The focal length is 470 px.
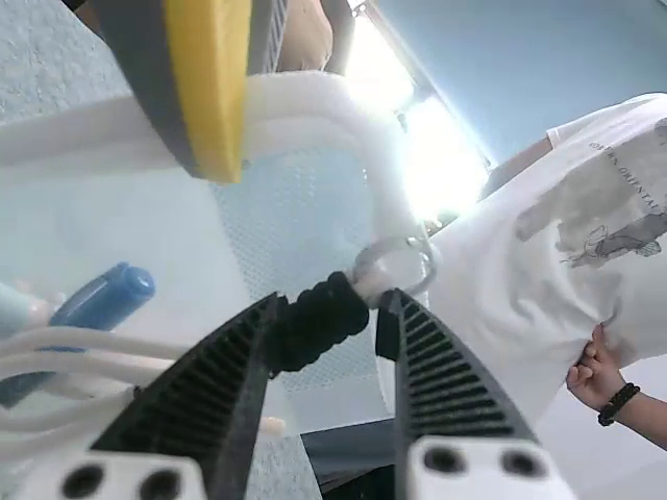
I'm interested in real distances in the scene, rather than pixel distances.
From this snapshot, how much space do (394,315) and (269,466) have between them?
0.36 meters

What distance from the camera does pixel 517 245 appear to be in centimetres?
73.6

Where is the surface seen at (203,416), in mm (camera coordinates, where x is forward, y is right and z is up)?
(84, -22, -30)

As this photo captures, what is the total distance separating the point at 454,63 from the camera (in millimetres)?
2060

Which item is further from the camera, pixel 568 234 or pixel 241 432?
pixel 568 234

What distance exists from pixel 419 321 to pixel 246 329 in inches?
1.59

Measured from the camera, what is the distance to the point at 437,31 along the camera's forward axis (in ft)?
6.83

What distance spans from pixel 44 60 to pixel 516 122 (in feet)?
6.33

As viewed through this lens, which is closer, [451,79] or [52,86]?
[52,86]

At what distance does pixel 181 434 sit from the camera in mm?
80

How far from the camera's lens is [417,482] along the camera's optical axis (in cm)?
6.9

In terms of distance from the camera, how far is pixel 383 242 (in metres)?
0.13

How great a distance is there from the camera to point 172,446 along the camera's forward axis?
7.7 cm

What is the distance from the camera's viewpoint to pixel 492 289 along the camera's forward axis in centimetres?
74.5

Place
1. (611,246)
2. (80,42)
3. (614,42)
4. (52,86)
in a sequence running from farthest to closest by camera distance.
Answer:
(614,42) > (611,246) > (80,42) > (52,86)

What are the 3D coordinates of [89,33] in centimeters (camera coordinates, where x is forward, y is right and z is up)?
(55.4, -27.9, 24.6)

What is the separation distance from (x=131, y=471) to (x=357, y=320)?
0.07 m
